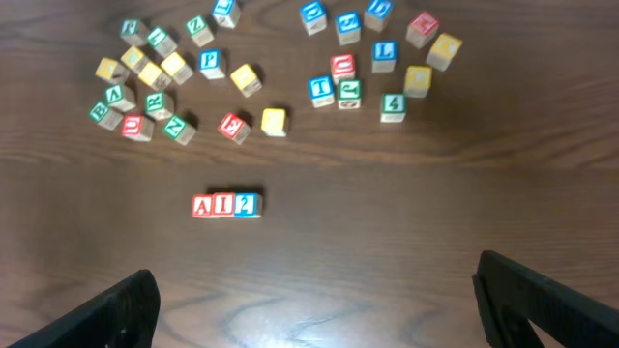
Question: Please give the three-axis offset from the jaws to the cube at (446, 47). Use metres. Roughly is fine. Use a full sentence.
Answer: For the tool tip to get to the cube at (446, 47), move it 0.19 m to the right, 0.05 m up and 0.38 m forward.

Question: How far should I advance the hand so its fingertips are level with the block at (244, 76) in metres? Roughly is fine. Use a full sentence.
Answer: The along-axis distance from the fingertips to the block at (244, 76) works out to 0.40 m.

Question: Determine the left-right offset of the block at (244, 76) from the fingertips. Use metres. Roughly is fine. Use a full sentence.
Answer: The left-right offset of the block at (244, 76) with respect to the end effector is 0.09 m to the left.

